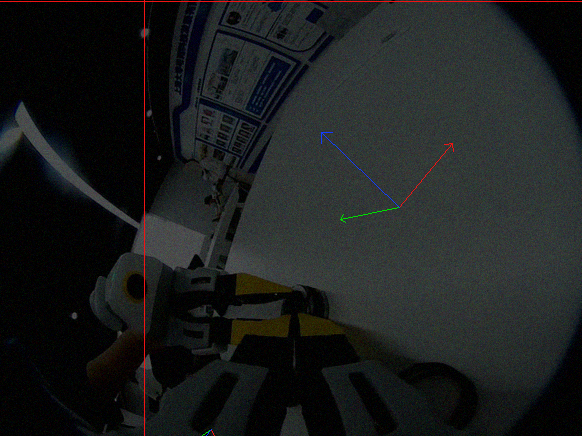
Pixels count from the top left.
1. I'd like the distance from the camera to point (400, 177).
approximately 0.112 meters
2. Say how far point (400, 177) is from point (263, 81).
approximately 2.419 meters
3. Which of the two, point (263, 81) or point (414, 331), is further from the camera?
point (263, 81)
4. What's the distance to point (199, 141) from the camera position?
approximately 3.016 meters
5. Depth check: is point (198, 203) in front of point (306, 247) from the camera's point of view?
no
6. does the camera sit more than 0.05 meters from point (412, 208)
yes
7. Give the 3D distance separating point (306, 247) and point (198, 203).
approximately 4.287 meters
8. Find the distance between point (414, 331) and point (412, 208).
approximately 0.068 meters
